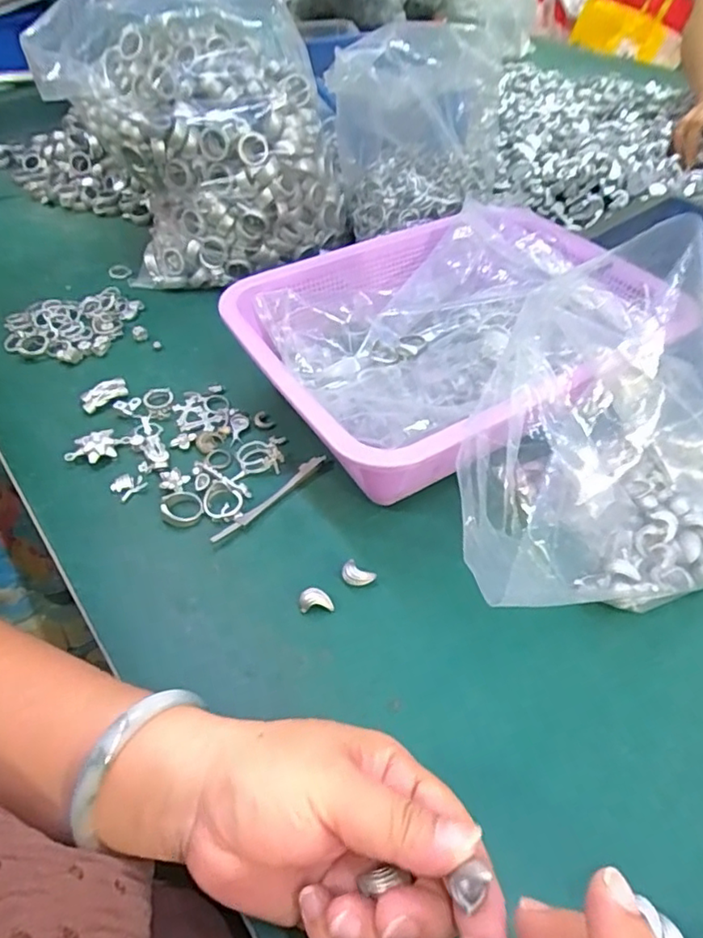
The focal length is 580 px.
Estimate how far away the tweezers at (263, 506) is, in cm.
39.6
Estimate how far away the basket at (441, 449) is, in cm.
43.9
